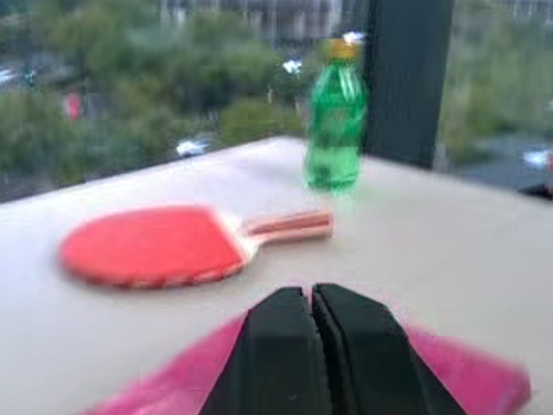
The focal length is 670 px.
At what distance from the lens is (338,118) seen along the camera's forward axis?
2.302 ft

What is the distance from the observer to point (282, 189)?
0.715m

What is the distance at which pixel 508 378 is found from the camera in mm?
333

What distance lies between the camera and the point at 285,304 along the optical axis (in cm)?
8.6

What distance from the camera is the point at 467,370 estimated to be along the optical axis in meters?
0.331

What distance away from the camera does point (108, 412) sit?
0.288 meters

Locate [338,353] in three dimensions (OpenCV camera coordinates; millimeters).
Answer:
(7, 16, 74)

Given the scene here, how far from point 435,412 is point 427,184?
710 millimetres

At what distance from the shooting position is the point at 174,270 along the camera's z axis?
0.487m

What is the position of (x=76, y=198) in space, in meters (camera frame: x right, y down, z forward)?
(-0.206, -0.009, 0.681)

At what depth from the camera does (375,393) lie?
0.222ft

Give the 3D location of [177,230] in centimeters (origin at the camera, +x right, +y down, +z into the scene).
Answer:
(-8.3, 2.0, 56.0)

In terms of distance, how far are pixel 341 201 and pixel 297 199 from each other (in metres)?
0.045

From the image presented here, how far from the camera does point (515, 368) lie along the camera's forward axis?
34.4cm
